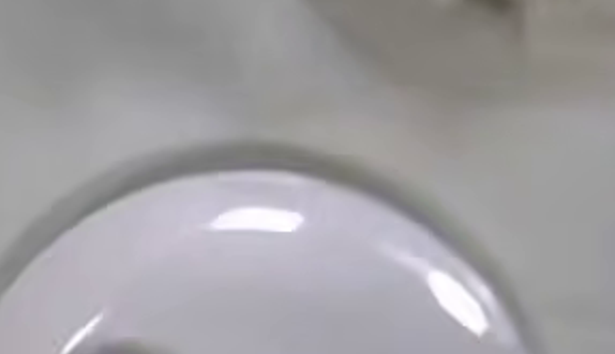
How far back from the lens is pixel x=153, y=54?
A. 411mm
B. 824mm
A
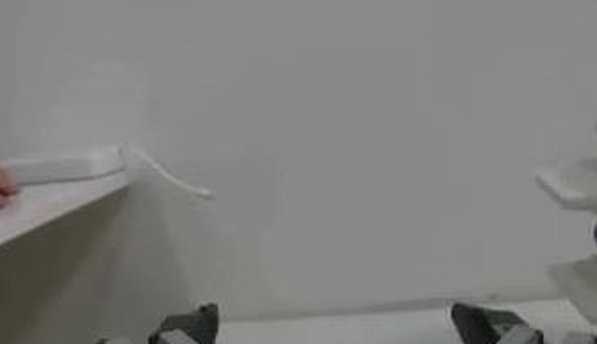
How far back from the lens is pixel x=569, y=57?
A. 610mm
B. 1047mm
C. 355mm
A
